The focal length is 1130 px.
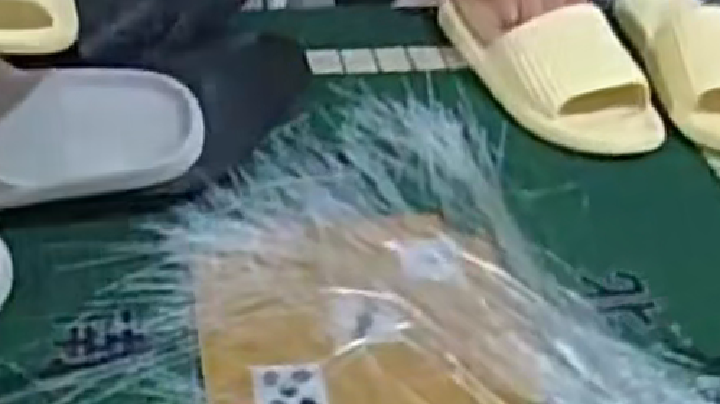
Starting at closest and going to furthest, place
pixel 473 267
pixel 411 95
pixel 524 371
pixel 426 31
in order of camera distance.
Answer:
pixel 524 371
pixel 473 267
pixel 411 95
pixel 426 31

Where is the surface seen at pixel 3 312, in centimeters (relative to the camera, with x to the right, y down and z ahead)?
(-22.2, 6.9, 69.6)

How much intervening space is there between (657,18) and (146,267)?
53.6 centimetres

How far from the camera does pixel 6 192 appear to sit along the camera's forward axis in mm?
724

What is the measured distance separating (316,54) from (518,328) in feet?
1.276

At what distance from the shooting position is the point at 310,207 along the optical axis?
81.4cm

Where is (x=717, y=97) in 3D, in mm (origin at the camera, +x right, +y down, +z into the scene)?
(297, -87, 943)

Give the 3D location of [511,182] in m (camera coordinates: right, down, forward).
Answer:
(0.114, -0.015, 0.851)

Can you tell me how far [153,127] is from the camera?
2.553 feet

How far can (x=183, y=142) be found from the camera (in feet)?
2.576

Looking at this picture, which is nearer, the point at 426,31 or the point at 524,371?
the point at 524,371

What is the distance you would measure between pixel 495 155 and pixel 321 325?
0.785 feet

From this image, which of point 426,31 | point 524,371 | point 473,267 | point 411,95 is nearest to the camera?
point 524,371

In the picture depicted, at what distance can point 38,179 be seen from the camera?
73.5 centimetres

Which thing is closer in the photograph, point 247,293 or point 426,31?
point 247,293

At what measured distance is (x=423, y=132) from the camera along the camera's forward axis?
2.983 ft

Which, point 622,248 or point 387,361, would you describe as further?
point 622,248

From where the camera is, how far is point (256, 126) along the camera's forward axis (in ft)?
2.918

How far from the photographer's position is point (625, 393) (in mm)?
669

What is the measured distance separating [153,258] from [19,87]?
0.148 m

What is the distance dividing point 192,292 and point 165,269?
30 millimetres

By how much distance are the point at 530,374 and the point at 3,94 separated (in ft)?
1.280

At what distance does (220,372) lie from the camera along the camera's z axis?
2.229 ft
